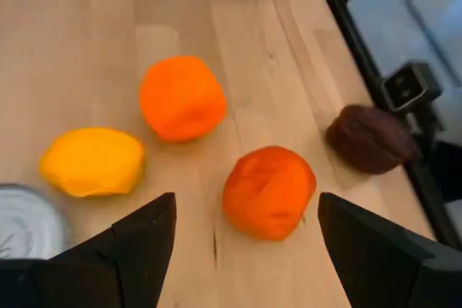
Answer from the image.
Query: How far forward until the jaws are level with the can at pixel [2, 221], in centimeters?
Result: Roughly 5.9 centimeters.
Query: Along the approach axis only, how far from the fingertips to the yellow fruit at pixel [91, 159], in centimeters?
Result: 9.3 centimeters from the fingertips.
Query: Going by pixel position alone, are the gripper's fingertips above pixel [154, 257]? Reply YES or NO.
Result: YES.
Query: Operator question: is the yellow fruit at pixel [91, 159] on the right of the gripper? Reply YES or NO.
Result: NO
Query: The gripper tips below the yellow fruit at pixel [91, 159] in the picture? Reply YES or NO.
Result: YES.
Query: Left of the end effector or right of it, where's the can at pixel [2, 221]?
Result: Easy: left.
